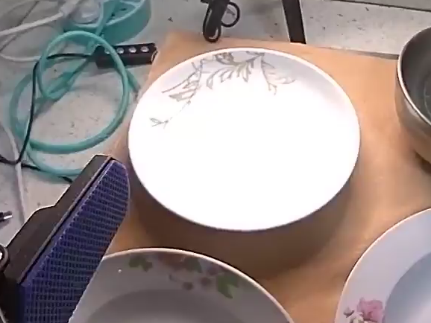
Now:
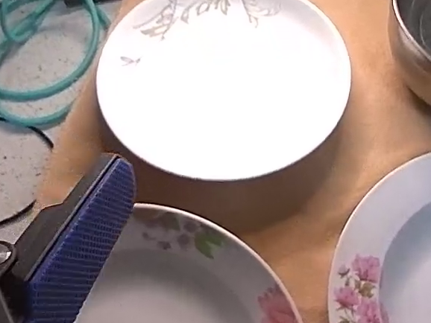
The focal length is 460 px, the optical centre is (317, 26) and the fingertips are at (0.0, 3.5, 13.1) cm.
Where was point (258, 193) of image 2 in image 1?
[272, 242]
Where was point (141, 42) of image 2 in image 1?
[169, 106]
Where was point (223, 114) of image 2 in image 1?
[242, 172]
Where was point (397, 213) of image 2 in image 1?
[400, 262]
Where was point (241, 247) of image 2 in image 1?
[256, 288]
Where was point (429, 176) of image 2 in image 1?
out of view
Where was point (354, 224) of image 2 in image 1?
[359, 271]
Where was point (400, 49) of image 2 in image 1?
[405, 114]
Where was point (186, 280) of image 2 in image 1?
[206, 317]
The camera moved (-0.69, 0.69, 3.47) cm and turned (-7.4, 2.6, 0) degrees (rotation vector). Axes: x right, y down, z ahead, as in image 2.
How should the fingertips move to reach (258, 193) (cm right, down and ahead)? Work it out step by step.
Same point in image 1: (272, 242)
Lens distortion: too large to triangulate
Depth ≈ 28.0 cm
Right of the camera ≈ -3.8 cm
Down from the camera ≈ 10.8 cm
From the fingertips = (right, down, depth) - fingertips = (-3.8, 10.8, 28.0) - (0.0, 3.5, 13.1) = (-3.8, 7.3, 14.9) cm
Would the fingertips close on that exact spot? no
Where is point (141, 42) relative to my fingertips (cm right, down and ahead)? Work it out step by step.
Same point in image 1: (169, 106)
Lens distortion: too large to triangulate
Depth ≈ 33.7 cm
Right of the camera ≈ -13.6 cm
Down from the camera ≈ 1.3 cm
From the fingertips = (right, down, depth) - fingertips = (-13.6, 1.3, 33.7) - (0.0, 3.5, 13.1) = (-13.6, -2.2, 20.6) cm
Would the fingertips close on that exact spot? no
